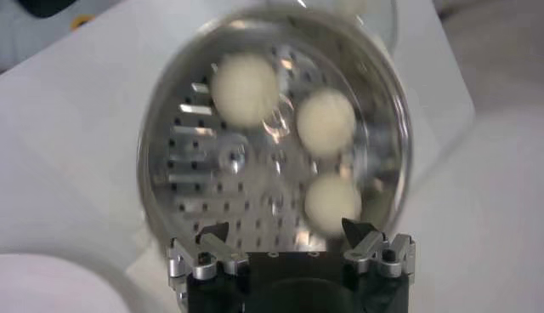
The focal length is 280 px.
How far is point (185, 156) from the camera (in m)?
0.302
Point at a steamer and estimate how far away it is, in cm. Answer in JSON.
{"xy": [195, 171], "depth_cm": 30.8}
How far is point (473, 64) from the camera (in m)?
0.899
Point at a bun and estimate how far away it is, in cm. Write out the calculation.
Pixel: (244, 89)
Edge pixels: (241, 52), (248, 127)
Apparent span = √((248 − 241)² + (127 − 52)²) = 75 px
Real span ≈ 7.8 cm
Distance = focal length × real span / apparent span = 280 × 7.8 / 75 = 29.1 cm
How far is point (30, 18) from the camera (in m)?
0.702
